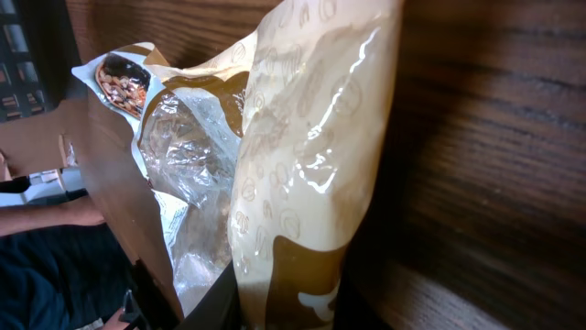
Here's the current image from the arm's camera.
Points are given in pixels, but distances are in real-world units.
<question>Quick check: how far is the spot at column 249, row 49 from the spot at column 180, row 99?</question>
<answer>approximately 34 millimeters</answer>
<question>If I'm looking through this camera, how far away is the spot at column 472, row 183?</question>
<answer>approximately 74 millimeters</answer>
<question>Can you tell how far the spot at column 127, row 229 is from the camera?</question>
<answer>approximately 421 millimeters</answer>
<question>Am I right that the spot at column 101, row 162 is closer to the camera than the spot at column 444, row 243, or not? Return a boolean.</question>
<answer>false</answer>
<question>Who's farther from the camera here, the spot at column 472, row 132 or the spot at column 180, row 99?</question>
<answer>the spot at column 180, row 99</answer>
